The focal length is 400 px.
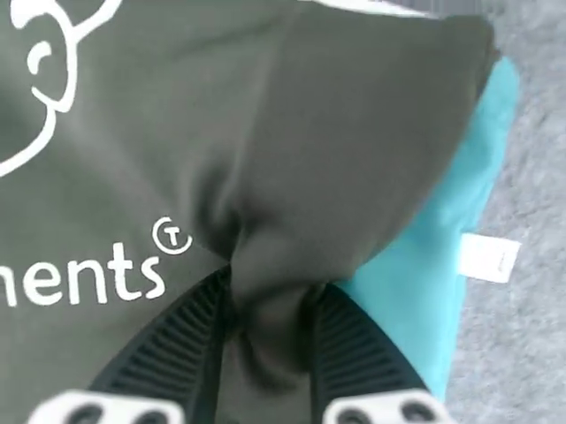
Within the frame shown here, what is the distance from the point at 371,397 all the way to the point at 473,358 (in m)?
0.152

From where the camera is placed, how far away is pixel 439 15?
0.158 metres

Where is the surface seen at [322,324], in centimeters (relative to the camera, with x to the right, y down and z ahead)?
(0.8, 3.0, 10.5)

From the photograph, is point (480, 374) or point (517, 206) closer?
point (517, 206)

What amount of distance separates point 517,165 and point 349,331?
0.411 feet

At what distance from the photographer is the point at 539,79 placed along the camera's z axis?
0.167 m

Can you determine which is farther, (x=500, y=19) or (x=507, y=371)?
(x=507, y=371)

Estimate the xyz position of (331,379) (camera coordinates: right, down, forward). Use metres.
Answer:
(0.008, 0.036, 0.086)

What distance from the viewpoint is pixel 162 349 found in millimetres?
92

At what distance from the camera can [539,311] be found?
19.9cm

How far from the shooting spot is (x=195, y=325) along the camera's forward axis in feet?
0.332

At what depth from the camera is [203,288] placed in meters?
0.117

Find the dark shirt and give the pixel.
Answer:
(266,132)

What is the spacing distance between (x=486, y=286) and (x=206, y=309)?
146 millimetres

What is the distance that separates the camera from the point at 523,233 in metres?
0.187

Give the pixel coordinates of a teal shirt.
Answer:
(442, 256)

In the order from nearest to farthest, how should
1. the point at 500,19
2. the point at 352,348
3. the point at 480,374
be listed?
the point at 352,348 → the point at 500,19 → the point at 480,374

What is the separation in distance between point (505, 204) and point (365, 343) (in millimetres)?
122

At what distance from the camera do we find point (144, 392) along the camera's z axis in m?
0.079
